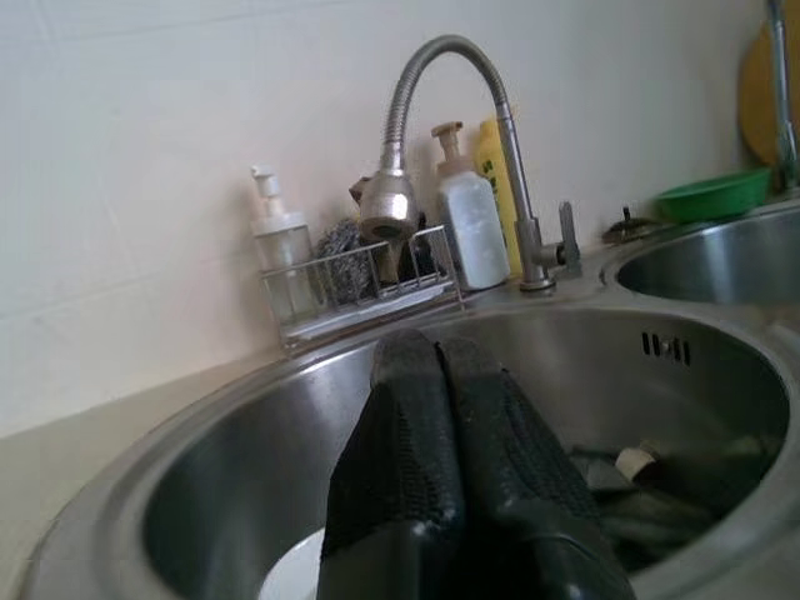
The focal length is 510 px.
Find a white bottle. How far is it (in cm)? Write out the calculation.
Pixel: (468, 205)
Edge pixels: (448, 123), (487, 287)
Apparent span = √((487 − 448)² + (287 − 123)²) = 169 px
Actual span ≈ 18.8 cm
Depth = focal length × actual span / apparent span = 510 × 18.8 / 169 = 56.7 cm
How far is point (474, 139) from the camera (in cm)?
62.0
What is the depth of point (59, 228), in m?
0.49
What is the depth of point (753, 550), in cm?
15.6
